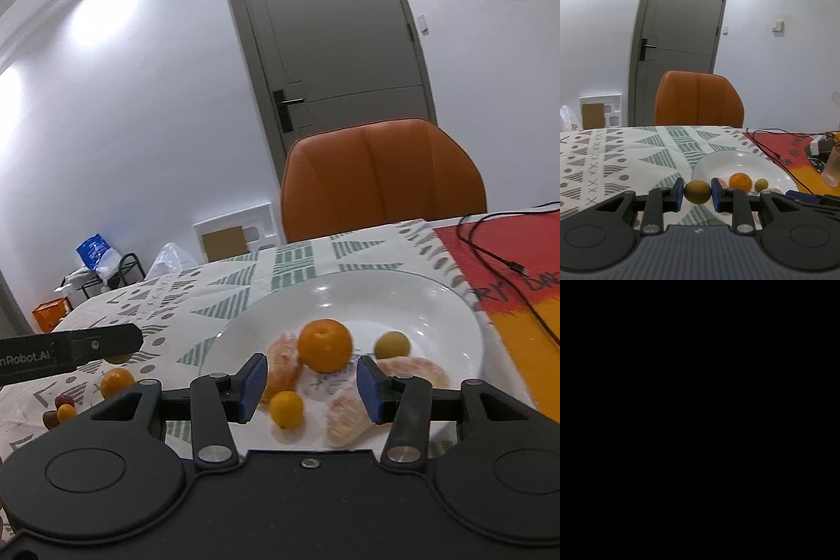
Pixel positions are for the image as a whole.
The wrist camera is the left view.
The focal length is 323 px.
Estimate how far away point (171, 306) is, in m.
0.402
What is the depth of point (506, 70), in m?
0.696
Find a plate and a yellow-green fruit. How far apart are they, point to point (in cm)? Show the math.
Plate: pixel (451, 318), depth ≈ 21.8 cm
Yellow-green fruit: pixel (392, 343), depth ≈ 22.1 cm
Gap across the image ≈ 4.8 cm
Depth gap = 22.1 - 21.8 = 0.3 cm
Total distance = √(gap across the image² + depth gap²) = √(4.8² + 0.3²) = 4.8 cm
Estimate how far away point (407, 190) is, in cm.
70.0
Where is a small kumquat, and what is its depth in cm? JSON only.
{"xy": [286, 408], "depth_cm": 19.3}
